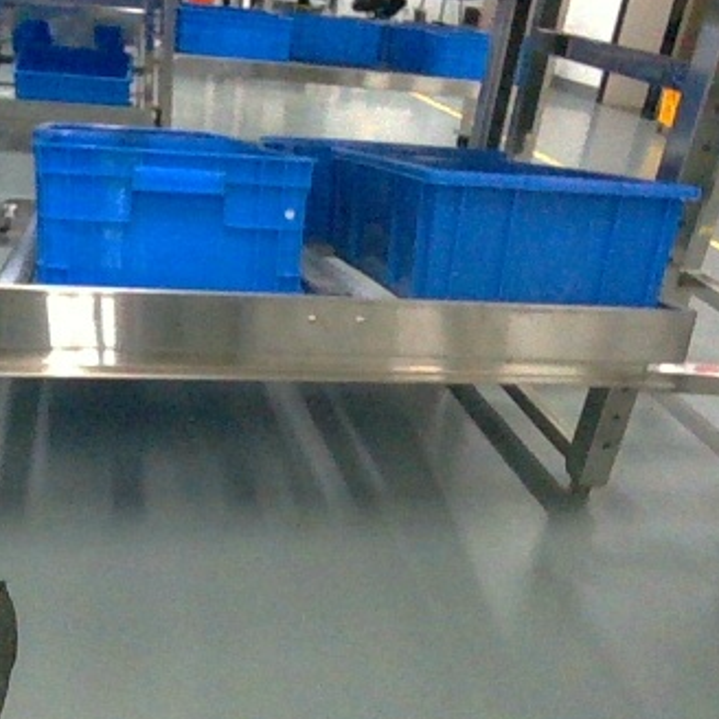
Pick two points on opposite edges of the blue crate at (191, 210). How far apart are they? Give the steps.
Physical size: about 30.5 cm
Edge pixels: (38, 202), (303, 217)
Size in pixels = sqrt((303 - 38)^2 + (217 - 202)^2) = 265 px
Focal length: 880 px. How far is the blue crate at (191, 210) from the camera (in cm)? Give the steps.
Depth = focal length * physical size / size in pixels = 880 * 30.5 / 265 = 101.3 cm
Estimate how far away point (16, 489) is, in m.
1.26
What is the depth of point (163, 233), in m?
1.03
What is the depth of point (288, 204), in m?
1.04
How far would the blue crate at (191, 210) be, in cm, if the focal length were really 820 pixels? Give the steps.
Depth = focal length * physical size / size in pixels = 820 * 30.5 / 265 = 94.4 cm
